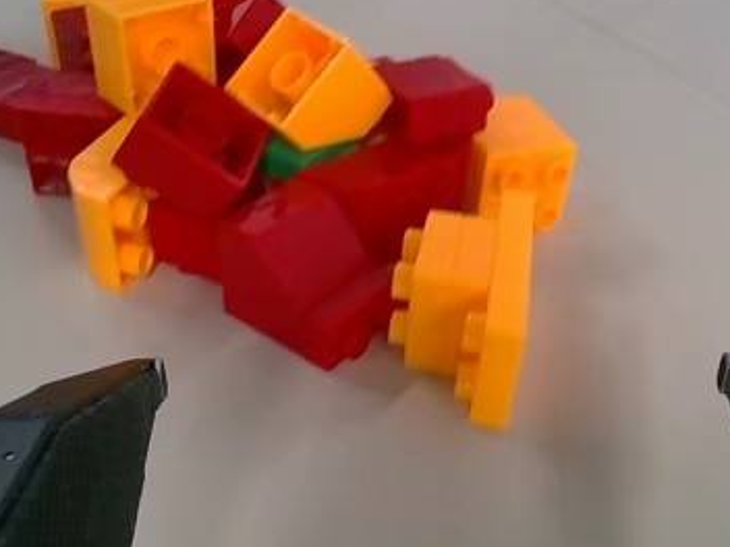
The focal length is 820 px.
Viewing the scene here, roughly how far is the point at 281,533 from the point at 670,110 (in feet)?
0.816

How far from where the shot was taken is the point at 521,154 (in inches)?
9.18

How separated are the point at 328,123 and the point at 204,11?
50 millimetres

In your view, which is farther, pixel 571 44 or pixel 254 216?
pixel 571 44

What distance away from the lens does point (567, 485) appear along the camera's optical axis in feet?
0.586

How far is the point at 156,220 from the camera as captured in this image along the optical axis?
8.61 inches

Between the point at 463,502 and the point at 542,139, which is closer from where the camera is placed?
the point at 463,502

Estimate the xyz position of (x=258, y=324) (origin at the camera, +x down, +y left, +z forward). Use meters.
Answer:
(0.013, 0.027, 0.212)

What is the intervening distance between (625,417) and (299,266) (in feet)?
0.288

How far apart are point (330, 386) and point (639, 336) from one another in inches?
3.39

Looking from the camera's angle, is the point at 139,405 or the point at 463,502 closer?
the point at 139,405

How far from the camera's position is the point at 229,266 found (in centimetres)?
20.6

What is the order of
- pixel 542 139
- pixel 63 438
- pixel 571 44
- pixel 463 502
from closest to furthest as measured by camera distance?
pixel 63 438, pixel 463 502, pixel 542 139, pixel 571 44

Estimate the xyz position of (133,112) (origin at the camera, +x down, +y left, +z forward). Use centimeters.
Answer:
(-4.5, 6.4, 23.4)

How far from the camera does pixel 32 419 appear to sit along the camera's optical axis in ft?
0.247

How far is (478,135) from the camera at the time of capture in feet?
0.782

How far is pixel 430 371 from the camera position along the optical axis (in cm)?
20.3

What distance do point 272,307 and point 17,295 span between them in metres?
0.075

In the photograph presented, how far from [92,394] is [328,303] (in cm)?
12.0

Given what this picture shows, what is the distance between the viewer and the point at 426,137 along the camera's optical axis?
0.737 feet

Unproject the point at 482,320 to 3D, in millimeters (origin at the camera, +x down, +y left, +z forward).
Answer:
(10, -26, 180)

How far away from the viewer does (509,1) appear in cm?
42.2

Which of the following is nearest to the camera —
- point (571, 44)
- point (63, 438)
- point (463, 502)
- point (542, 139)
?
point (63, 438)
